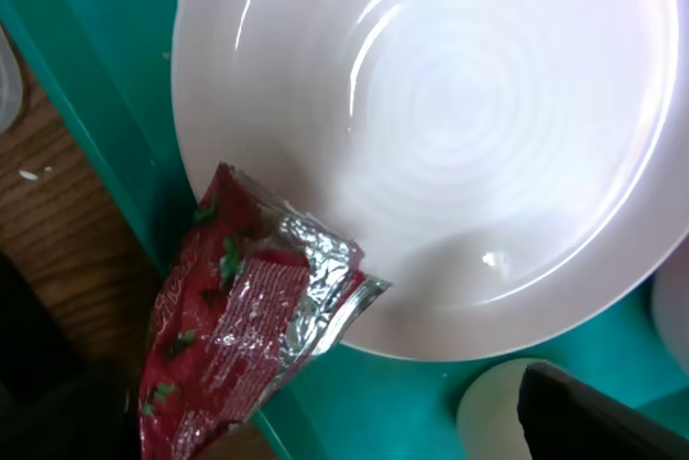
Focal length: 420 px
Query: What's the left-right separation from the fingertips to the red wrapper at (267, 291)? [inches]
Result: 0.6 in left, approximately.
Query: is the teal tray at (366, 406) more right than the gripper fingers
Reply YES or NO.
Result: YES
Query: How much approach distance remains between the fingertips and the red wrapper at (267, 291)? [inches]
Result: 1.2 in from the fingertips.
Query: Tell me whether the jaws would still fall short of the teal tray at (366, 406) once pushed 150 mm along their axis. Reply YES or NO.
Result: NO
